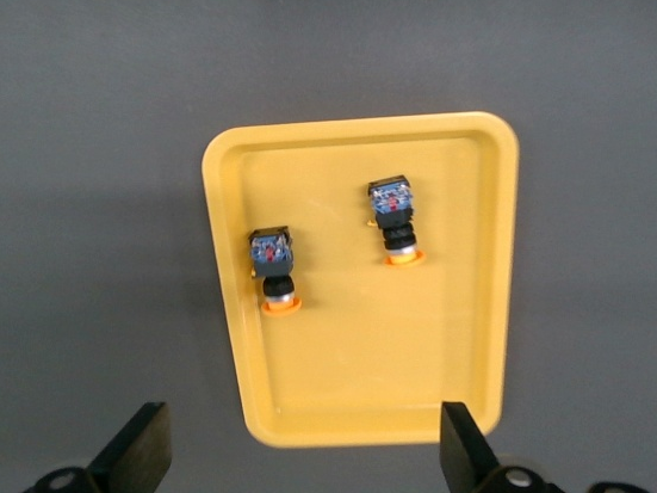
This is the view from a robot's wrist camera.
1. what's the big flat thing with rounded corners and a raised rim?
it's a shallow tray.
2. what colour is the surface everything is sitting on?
it's a dark grey.
3. the depth at point (271,421)?
0.494 metres.
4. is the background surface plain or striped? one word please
plain
5. I'd like the distance from the camera to the yellow tray seen at (371,362).
0.482 metres.
